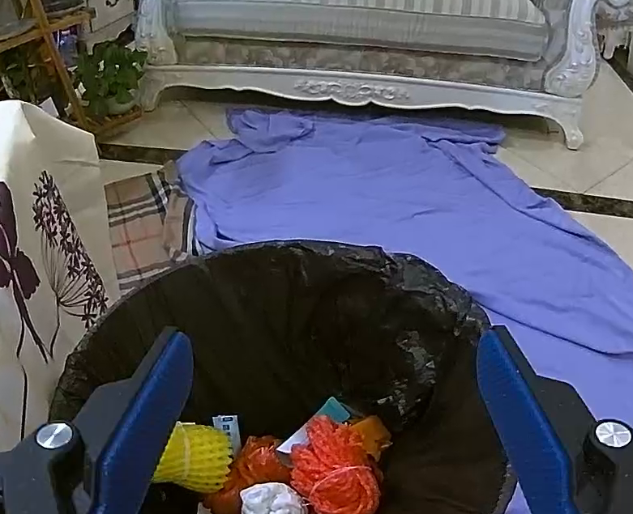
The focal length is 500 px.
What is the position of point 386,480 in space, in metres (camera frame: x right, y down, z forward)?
(0.049, 0.163, 0.335)

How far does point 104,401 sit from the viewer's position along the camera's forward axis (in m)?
0.085

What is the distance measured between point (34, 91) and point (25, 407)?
4.887 ft

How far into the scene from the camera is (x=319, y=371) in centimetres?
40.7

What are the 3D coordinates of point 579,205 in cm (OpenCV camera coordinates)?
(76.5, -13.9, 130.6)

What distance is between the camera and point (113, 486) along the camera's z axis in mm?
69

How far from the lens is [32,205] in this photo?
1.177 feet

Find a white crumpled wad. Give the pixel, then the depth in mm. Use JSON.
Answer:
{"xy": [272, 506], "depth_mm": 317}

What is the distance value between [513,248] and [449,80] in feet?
2.138

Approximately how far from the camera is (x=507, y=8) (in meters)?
1.317

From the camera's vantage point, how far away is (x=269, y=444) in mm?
355

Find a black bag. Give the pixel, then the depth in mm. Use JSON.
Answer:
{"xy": [285, 301], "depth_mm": 374}

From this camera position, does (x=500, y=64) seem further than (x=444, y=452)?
Yes

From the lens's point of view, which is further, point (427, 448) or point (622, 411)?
point (622, 411)

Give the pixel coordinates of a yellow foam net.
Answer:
(192, 455)

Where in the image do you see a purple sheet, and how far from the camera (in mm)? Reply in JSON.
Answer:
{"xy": [417, 214], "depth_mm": 1273}

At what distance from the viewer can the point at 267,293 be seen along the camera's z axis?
14.60 inches

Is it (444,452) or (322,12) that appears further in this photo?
(322,12)

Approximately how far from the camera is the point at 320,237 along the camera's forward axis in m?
1.214

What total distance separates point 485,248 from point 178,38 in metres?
1.252

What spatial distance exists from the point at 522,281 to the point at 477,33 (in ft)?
2.601
